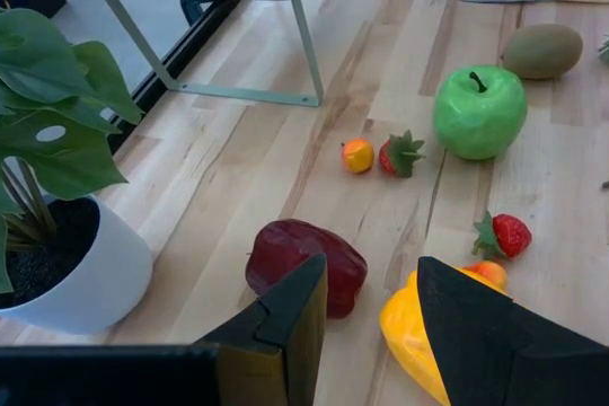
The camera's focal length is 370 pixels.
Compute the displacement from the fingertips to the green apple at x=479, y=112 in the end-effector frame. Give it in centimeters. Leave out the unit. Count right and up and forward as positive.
[9.8, 2.8, 19.3]
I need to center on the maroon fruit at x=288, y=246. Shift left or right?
left
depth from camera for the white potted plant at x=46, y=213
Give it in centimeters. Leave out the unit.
23.8
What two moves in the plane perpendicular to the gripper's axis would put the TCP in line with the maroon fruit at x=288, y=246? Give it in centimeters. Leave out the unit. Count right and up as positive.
[-4.5, -5.3]
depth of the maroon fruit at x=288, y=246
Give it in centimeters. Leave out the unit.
24.3
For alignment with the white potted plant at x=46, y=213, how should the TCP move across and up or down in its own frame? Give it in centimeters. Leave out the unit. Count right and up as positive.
[-20.3, -3.0]
